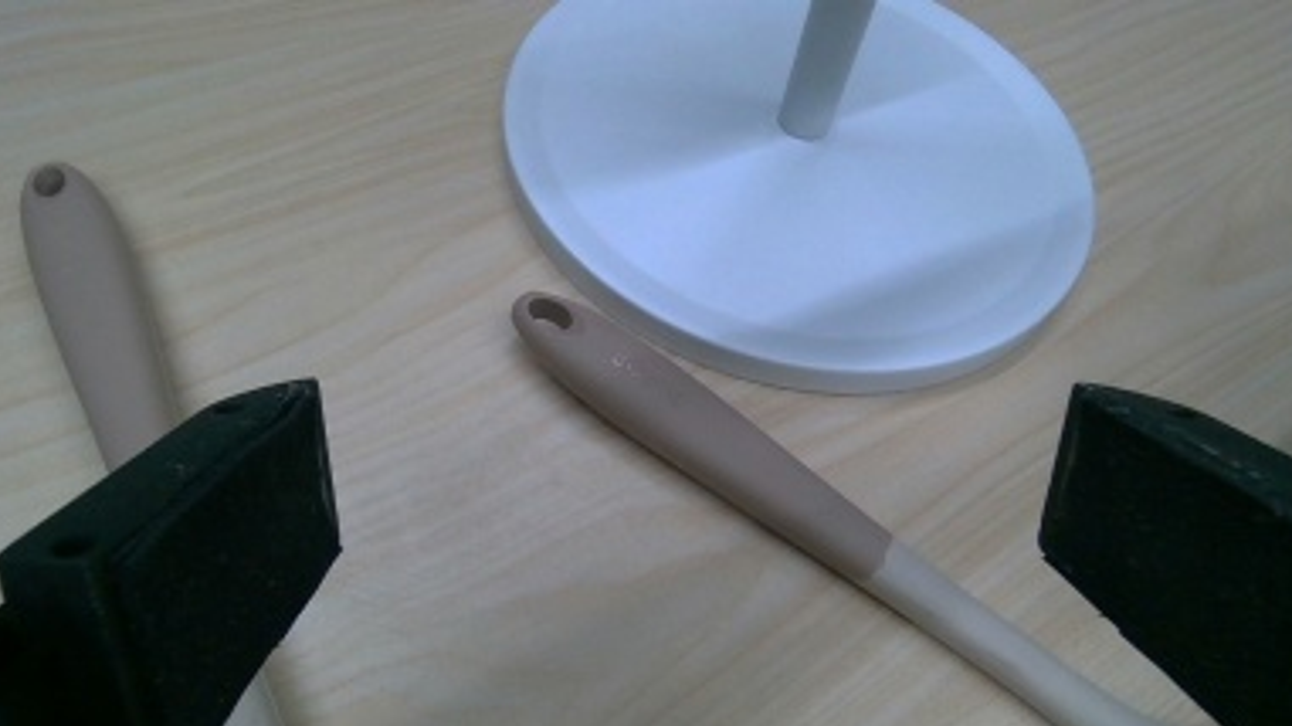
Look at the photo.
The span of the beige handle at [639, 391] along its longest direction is 11.8 cm.
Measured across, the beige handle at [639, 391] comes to 2.1 cm.
